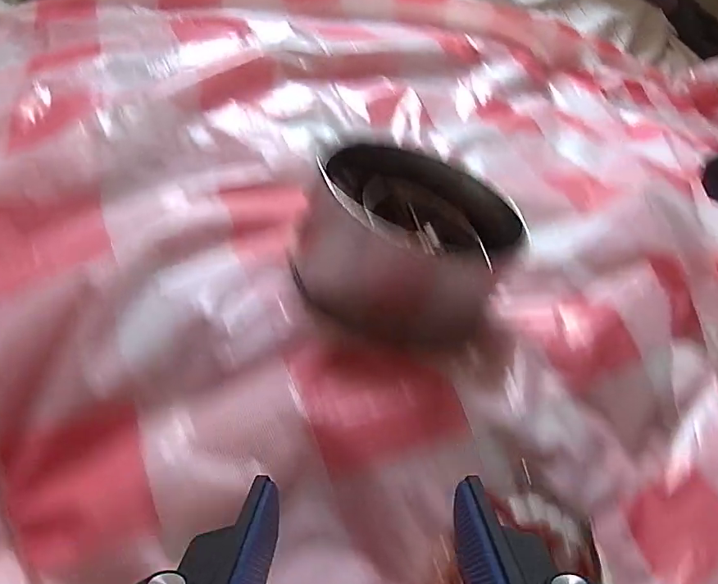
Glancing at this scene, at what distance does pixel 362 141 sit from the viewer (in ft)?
0.765

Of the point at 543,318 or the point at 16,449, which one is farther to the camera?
the point at 543,318

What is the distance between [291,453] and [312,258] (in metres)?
0.083

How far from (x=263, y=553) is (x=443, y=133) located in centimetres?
30.2

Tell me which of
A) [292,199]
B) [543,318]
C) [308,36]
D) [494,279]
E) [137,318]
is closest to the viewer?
[137,318]

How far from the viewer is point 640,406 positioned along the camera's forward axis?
8.14 inches

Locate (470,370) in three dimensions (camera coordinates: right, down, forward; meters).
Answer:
(0.045, 0.031, 0.197)

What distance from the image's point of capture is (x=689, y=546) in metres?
0.164

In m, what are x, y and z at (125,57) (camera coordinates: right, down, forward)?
(-0.156, -0.164, 0.292)

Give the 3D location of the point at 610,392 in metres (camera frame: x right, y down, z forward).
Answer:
(0.114, 0.042, 0.205)

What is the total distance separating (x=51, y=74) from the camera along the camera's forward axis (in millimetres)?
264

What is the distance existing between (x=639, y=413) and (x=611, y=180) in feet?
0.680

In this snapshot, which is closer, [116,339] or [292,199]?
[116,339]

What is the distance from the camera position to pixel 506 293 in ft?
0.818

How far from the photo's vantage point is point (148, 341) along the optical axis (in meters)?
0.167

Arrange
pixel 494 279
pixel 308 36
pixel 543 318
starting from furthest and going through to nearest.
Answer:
pixel 308 36 → pixel 543 318 → pixel 494 279

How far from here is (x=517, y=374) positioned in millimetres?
198

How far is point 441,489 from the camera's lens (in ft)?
0.531

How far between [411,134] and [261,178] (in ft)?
0.393

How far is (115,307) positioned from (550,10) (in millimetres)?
748

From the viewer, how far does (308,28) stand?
1.221ft

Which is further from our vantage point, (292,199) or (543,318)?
(292,199)

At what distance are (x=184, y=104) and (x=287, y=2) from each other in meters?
0.236
